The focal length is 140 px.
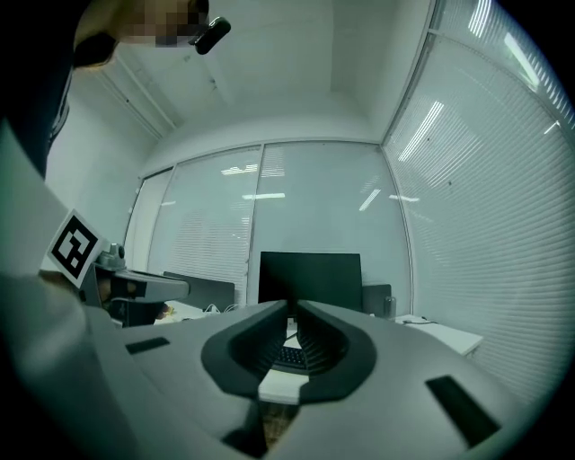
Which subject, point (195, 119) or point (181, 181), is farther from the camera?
point (195, 119)

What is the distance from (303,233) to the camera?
1.01 meters

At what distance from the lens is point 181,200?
4.173 ft

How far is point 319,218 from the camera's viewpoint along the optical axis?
1027 mm

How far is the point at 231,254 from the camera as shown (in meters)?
1.03

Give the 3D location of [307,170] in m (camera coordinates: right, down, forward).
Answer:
(0.173, -0.557, 1.167)

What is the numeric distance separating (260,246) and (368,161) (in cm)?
128.9

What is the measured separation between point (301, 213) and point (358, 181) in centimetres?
60.1

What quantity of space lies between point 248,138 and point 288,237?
126.3 cm

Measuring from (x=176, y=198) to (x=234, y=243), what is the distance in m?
1.01

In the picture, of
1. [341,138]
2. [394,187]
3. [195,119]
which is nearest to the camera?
[394,187]

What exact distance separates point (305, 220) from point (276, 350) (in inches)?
38.49

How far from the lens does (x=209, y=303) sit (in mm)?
887

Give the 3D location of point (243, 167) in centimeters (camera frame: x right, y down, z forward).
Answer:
(-45.3, -64.9, 126.8)

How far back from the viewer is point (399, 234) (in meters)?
0.91

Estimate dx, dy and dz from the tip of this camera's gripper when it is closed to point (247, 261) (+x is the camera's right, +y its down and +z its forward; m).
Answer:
(-0.303, 0.177, 0.880)

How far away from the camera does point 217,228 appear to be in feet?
3.66

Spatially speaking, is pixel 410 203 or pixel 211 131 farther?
pixel 211 131

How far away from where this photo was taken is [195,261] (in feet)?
3.47

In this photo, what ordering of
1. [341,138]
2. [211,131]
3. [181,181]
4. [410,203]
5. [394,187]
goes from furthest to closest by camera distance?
[211,131] > [181,181] > [341,138] > [394,187] > [410,203]

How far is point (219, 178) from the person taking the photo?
1273 mm

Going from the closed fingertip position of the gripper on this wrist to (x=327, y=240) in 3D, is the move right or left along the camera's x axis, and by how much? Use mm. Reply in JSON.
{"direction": "right", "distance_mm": 292}

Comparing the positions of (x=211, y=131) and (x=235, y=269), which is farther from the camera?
(x=211, y=131)

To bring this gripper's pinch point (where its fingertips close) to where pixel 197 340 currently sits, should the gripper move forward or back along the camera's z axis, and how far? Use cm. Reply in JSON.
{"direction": "back", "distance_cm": 6.4}

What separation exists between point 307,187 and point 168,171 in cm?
199.6

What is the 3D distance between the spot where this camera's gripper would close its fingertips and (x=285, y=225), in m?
0.94

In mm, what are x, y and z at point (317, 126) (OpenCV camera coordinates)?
(331, -1206, 1311)
